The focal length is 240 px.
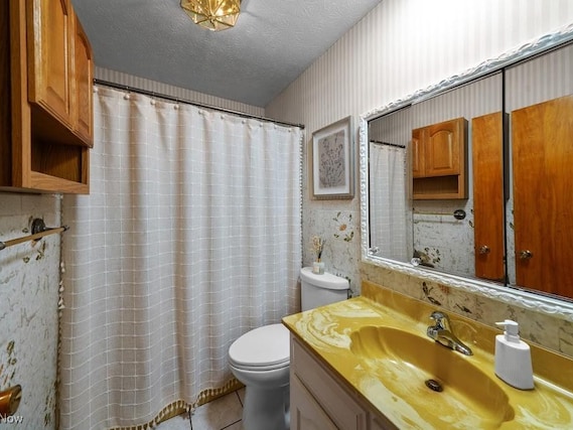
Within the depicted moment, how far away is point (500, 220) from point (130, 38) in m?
2.15

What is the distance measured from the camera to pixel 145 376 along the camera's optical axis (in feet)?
4.28

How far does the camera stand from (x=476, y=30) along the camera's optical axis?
85 cm

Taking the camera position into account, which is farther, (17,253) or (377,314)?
(377,314)

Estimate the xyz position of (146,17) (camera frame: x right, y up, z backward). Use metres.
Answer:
(-0.78, 1.10, -1.33)

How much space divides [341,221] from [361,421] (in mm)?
996

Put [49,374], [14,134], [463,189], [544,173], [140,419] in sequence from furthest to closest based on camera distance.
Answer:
1. [140,419]
2. [49,374]
3. [463,189]
4. [544,173]
5. [14,134]

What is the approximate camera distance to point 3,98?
0.53 meters

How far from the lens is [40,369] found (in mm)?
979

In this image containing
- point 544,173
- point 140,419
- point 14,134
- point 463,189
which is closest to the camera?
point 14,134

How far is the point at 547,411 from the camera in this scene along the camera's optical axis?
58 cm

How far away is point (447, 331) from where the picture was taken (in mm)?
842

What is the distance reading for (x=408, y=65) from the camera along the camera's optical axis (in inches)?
42.6

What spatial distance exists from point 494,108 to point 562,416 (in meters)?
0.89

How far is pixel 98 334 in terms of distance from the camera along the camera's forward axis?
1232 millimetres

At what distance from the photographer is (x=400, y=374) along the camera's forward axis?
2.80 ft

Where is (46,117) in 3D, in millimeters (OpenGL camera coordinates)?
(-672, 274, -671)

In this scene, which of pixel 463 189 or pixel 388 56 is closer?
pixel 463 189

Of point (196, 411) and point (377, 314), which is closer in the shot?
point (377, 314)

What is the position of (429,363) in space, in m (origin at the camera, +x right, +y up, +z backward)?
(0.53, -0.55, -0.86)

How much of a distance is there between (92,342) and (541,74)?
212 cm

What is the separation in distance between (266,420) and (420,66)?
1.91 m

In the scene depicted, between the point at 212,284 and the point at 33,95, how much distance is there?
1201mm
